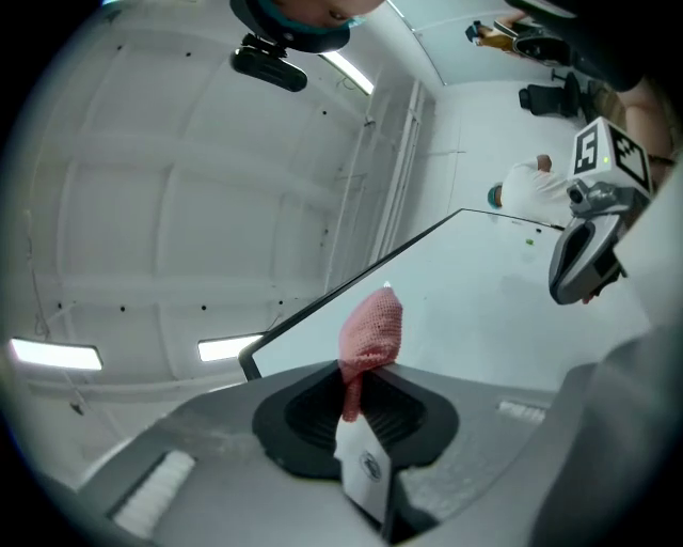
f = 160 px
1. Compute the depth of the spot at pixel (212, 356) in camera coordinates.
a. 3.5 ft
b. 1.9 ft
a.
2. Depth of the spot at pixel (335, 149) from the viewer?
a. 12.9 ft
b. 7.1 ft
b.
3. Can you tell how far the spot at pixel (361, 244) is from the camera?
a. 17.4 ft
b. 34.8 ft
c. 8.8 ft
c.
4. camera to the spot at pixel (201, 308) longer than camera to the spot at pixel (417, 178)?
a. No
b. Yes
a.
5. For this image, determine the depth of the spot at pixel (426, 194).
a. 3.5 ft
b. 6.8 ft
b.
